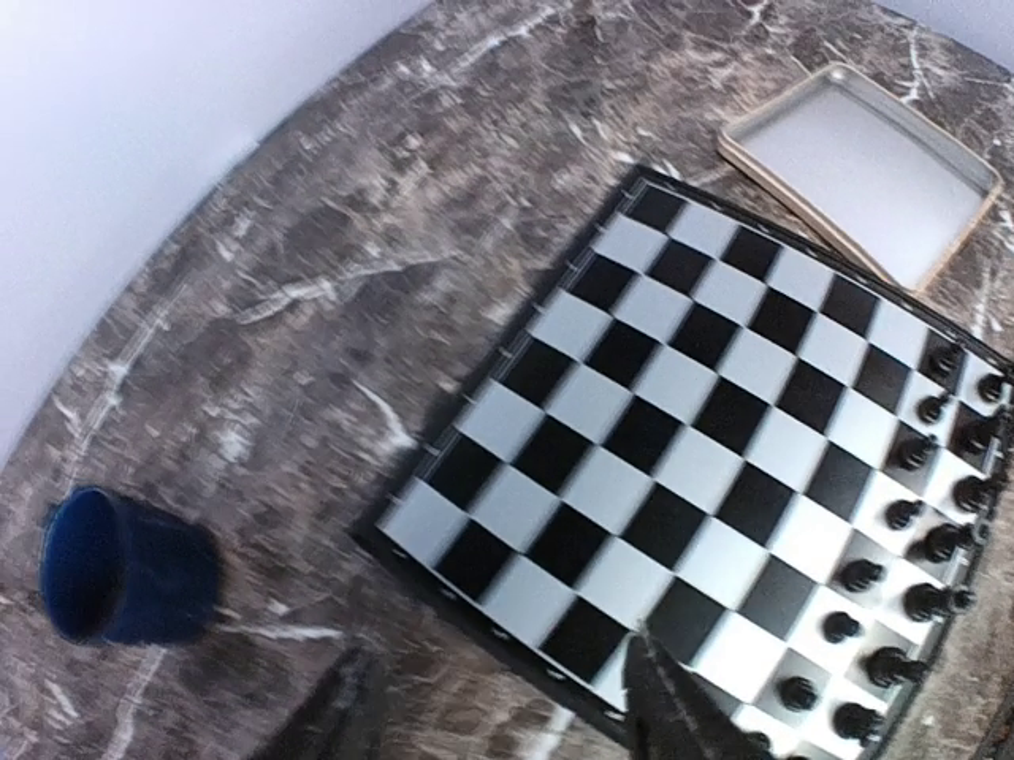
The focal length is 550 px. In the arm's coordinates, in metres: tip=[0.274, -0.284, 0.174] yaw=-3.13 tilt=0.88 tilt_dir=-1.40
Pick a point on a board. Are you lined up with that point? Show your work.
Board: at (670, 458)
Where the gripper would land if it went straight down: (570, 640)
Offset right in the picture ≈ 0.052 m
Offset up in the picture ≈ 0.080 m
Picture right, in the arm's axes = (cos(yaw), sin(yaw)) = (cos(-3.13), sin(-3.13)) = (-1.000, -0.012)
Picture up, in the arm's axes = (-sin(yaw), cos(yaw)) = (0.012, -1.000)
Move = offset right × picture right + offset up × picture up = 0.052 × (-1.000, -0.012) + 0.080 × (0.012, -1.000) = (-0.051, -0.081) m
Goal = tip + move = (0.274, -0.284) + (-0.051, -0.081) = (0.223, -0.365) m
Distance to move = √((-0.051)² + (-0.081)²) = 0.096 m
Lined up (within 0.02 m)? 0.096 ≥ 0.02, so no
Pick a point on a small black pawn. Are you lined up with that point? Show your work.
Small black pawn: at (889, 668)
Where the gripper would land if it went straight down: (570, 640)
Offset right in the picture ≈ 0.145 m
Offset up in the picture ≈ -0.035 m
Picture right, in the arm's axes = (cos(yaw), sin(yaw)) = (cos(-3.13), sin(-3.13)) = (-1.000, -0.012)
Picture up, in the arm's axes = (-sin(yaw), cos(yaw)) = (0.012, -1.000)
Move = offset right × picture right + offset up × picture up = 0.145 × (-1.000, -0.012) + (-0.035) × (0.012, -1.000) = (-0.145, 0.033) m
Goal = tip + move = (0.274, -0.284) + (-0.145, 0.033) = (0.129, -0.251) m
Distance to move = √((-0.145)² + 0.033²) = 0.149 m
Lined up (within 0.02 m)? 0.149 ≥ 0.02, so no
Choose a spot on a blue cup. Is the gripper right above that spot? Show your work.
Blue cup: at (129, 573)
Where the gripper would land if it went straight down: (570, 640)
Offset right in the picture ≈ -0.203 m
Offset up in the picture ≈ 0.018 m
Picture right, in the arm's axes = (cos(yaw), sin(yaw)) = (cos(-3.13), sin(-3.13)) = (-1.000, -0.012)
Picture up, in the arm's axes = (-sin(yaw), cos(yaw)) = (0.012, -1.000)
Move = offset right × picture right + offset up × picture up = -0.203 × (-1.000, -0.012) + 0.018 × (0.012, -1.000) = (0.203, -0.016) m
Goal = tip + move = (0.274, -0.284) + (0.203, -0.016) = (0.477, -0.300) m
Distance to move = √(0.203² + (-0.016)²) = 0.204 m
Lined up (within 0.02 m)? 0.204 ≥ 0.02, so no
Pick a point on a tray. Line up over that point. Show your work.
Tray: at (889, 189)
Where the gripper would land if it went straight down: (570, 640)
Offset right in the picture ≈ 0.247 m
Offset up in the picture ≈ 0.249 m
Picture right, in the arm's axes = (cos(yaw), sin(yaw)) = (cos(-3.13), sin(-3.13)) = (-1.000, -0.012)
Picture up, in the arm's axes = (-sin(yaw), cos(yaw)) = (0.012, -1.000)
Move = offset right × picture right + offset up × picture up = 0.247 × (-1.000, -0.012) + 0.249 × (0.012, -1.000) = (-0.244, -0.252) m
Goal = tip + move = (0.274, -0.284) + (-0.244, -0.252) = (0.030, -0.536) m
Distance to move = √((-0.244)² + (-0.252)²) = 0.351 m
Already lined up (within 0.02 m)? 0.351 ≥ 0.02, so no
